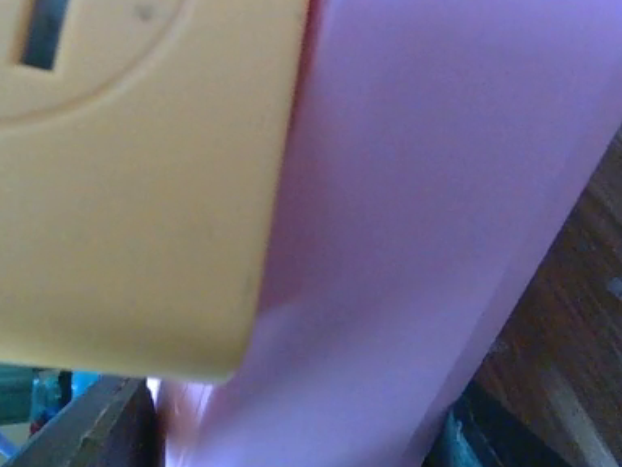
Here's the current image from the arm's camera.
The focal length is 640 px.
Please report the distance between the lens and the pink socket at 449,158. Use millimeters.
60 millimeters
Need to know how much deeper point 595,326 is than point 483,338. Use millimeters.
21 millimeters
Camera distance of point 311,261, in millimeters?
62 millimeters
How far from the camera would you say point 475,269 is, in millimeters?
68 millimeters
